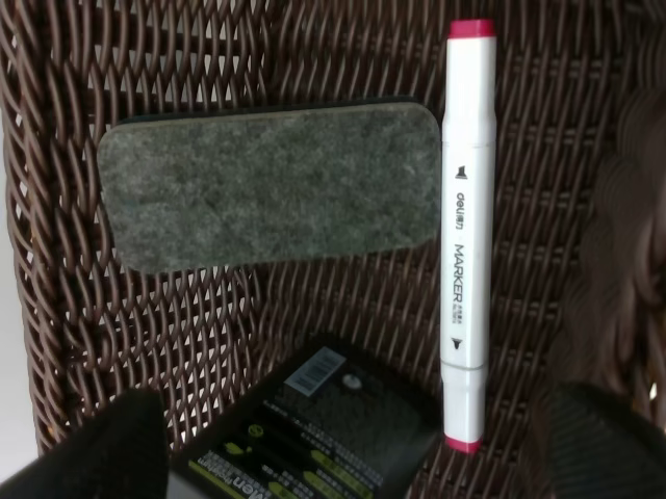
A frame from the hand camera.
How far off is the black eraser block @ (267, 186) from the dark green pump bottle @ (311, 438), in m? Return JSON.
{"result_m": 0.086}
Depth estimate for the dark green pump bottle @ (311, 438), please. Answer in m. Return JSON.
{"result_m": 0.215}
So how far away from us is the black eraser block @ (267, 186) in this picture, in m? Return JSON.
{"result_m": 0.208}
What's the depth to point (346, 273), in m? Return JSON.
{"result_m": 0.263}
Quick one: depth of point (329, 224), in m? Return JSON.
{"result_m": 0.215}
